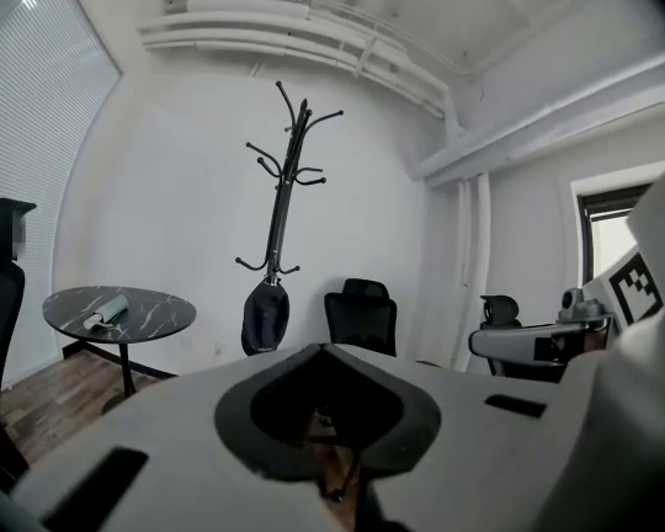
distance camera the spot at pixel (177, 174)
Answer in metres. 0.963 metres
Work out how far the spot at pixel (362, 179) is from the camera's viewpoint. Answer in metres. 1.403 metres
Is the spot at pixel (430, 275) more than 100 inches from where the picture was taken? no
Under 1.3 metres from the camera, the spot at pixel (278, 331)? yes
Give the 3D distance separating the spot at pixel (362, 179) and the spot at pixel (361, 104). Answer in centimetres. 82.0 centimetres
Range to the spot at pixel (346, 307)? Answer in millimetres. 1236 millimetres
